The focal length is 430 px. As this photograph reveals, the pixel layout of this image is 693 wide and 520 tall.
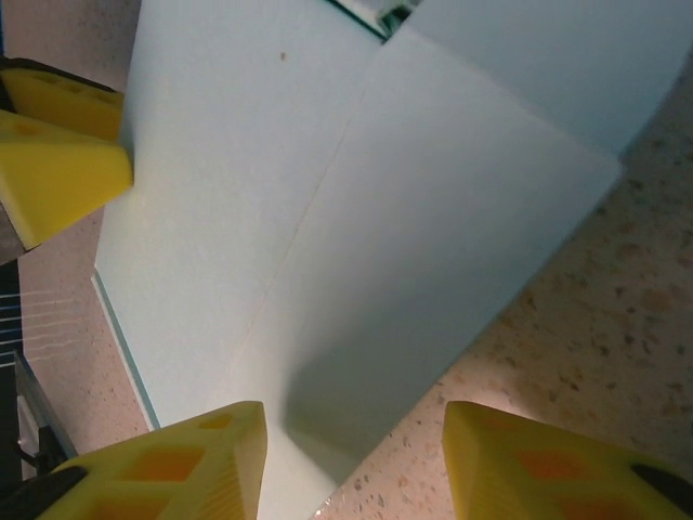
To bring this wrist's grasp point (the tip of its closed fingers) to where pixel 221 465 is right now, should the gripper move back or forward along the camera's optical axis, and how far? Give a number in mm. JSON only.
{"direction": "back", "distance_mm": 28}

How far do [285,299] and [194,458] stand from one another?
0.033 meters

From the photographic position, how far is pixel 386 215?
2.71 inches

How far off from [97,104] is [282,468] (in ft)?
0.502

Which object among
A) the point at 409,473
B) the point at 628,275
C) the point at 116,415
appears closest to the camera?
the point at 628,275

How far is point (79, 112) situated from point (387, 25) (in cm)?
15.2

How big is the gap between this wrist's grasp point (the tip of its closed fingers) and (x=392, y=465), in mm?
45

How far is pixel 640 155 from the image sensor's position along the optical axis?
7.8 centimetres

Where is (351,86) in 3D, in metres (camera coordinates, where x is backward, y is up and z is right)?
(-0.069, 0.029, 0.001)

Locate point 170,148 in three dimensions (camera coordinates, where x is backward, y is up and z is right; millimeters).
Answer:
(-126, 34, -53)

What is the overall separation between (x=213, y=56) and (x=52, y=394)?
52.8cm

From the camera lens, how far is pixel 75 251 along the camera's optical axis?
0.361 metres

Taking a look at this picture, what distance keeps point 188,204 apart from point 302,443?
71 mm

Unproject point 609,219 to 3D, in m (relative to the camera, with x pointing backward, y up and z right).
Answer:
(-0.083, 0.009, 0.052)

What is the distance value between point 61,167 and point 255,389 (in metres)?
0.092

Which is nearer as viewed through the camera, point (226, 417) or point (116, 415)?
point (226, 417)

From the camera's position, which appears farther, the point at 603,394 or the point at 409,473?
the point at 409,473

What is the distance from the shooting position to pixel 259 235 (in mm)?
92

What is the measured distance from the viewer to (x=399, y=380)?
7.3cm

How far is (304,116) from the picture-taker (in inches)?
3.06

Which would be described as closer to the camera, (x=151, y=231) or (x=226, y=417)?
(x=226, y=417)

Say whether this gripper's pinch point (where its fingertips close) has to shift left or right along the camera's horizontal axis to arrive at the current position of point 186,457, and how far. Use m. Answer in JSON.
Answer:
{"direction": "left", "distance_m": 0.029}

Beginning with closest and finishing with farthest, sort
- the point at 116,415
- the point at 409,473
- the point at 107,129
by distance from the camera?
the point at 409,473, the point at 107,129, the point at 116,415

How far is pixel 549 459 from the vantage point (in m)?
0.069

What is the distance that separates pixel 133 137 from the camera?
147 mm

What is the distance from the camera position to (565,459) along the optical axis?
6.8cm

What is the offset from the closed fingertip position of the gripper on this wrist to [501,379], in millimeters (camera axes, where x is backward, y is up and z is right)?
(-8, 7, 36)
